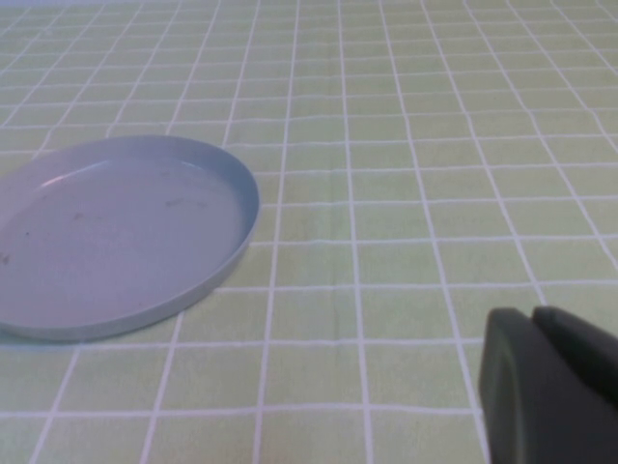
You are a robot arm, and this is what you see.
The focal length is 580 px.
### Estimate depth: the spot at (282,29). Roughly is fine. Say it as you would aloud.
Sixty-four centimetres.

### Is the gap between the camera and the spot at (304,31) smaller than 93 centimetres? Write 1 for yes and 0 for no.
1

### how far apart the spot at (502,79) and the spot at (304,31)
Roughly is fine. Say it as you would aloud.
Twenty-two centimetres.

### Which is closer: the spot at (500,321), the spot at (502,79)?
The spot at (500,321).

### So how much further back is the spot at (581,75) than the spot at (47,399), then? Roughly is fine. Say it as you would aloud.
Twenty-three centimetres.

### What's the depth of the spot at (537,241) in this frame? Roughly is fine. Say it as you would aloud.
Thirty-six centimetres.

### Between the spot at (537,241) and the spot at (500,321), what's the distance? Roughly is fine. Say it as you would aloud.
Twenty-seven centimetres.

